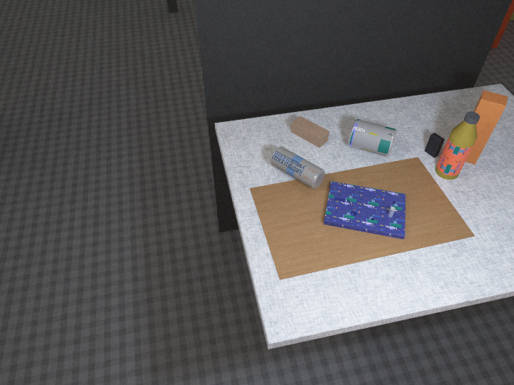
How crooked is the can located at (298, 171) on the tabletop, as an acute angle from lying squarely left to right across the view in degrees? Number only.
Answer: 40
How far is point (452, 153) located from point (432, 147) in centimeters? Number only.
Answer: 10.0
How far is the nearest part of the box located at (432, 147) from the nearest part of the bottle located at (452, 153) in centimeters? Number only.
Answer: 2.4
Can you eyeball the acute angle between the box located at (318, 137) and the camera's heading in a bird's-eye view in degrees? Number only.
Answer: 49
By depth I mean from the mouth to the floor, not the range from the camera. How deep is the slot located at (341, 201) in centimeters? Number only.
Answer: 0.6
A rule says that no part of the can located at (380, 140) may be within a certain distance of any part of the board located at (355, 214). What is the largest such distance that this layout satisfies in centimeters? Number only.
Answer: 11.5
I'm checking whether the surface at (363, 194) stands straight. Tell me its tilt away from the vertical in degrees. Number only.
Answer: 90
